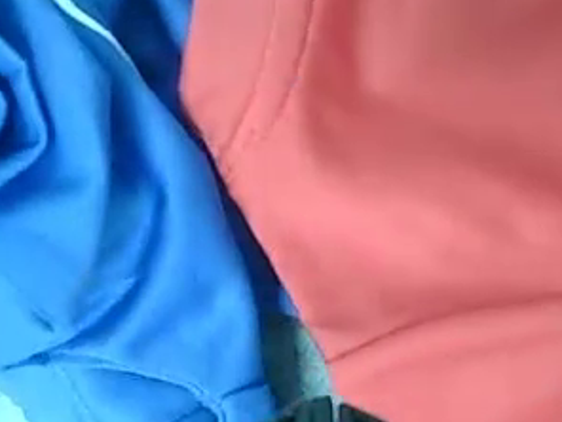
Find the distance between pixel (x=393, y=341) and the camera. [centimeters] 21.1
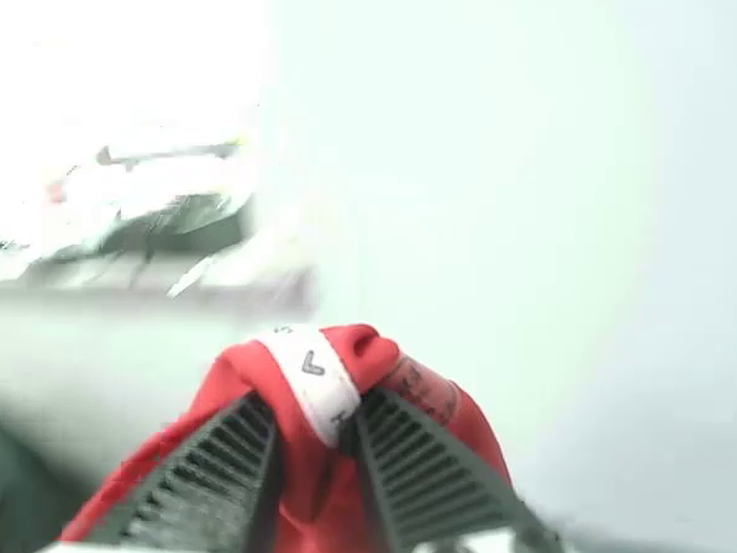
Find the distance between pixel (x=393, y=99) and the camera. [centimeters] 51.9
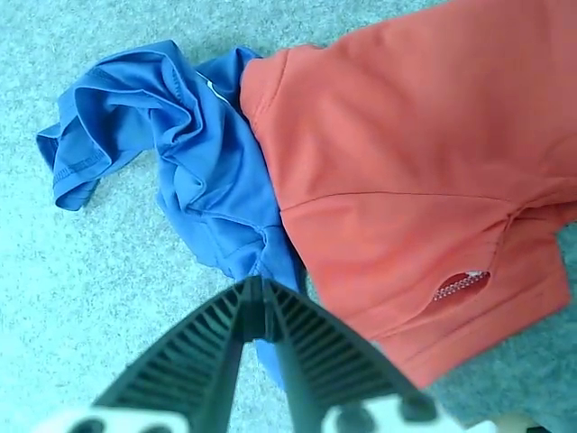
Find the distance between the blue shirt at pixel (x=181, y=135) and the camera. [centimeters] 23.9
